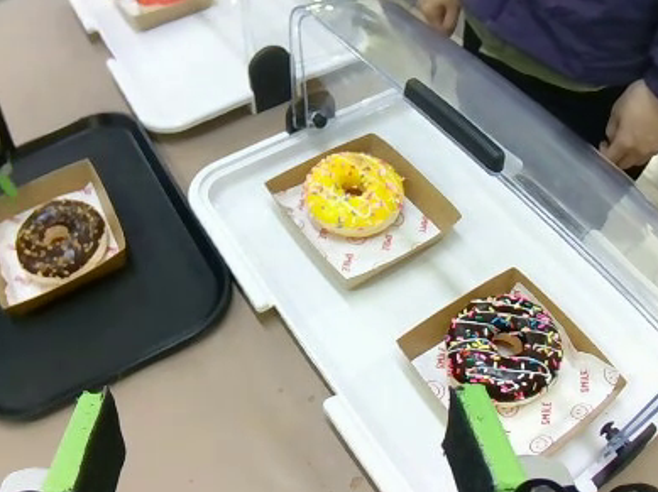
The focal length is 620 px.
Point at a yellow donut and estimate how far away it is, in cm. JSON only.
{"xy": [352, 188], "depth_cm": 58.7}
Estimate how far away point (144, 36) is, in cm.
83.5
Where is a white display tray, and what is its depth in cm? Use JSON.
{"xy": [383, 408], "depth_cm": 45.9}
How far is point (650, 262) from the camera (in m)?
0.437
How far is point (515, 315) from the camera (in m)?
0.468
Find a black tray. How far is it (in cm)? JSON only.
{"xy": [26, 364], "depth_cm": 52.5}
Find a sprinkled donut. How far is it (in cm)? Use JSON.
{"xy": [503, 340], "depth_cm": 45.7}
